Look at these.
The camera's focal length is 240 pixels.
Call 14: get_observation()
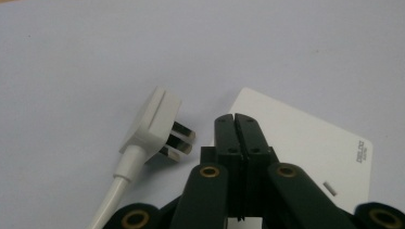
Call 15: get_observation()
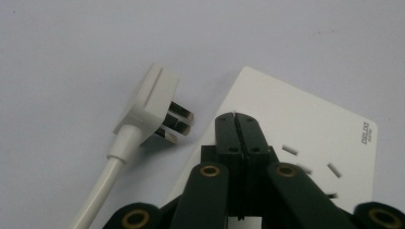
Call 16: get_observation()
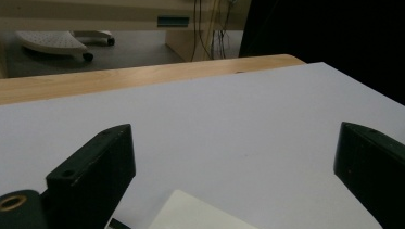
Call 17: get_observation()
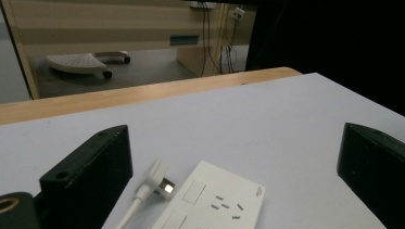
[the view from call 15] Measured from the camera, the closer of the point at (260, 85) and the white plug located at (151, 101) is the white plug located at (151, 101).
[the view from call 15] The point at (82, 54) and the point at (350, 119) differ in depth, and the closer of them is the point at (350, 119).
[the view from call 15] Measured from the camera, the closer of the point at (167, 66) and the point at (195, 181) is the point at (195, 181).
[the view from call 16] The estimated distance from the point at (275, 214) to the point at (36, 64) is 168.8 centimetres.
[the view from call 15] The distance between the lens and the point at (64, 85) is 15.5 centimetres.
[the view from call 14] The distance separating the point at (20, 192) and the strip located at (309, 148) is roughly 16.1 centimetres.
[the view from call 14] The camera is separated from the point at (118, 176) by 11.2 centimetres.
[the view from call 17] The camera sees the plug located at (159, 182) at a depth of 24.4 centimetres.
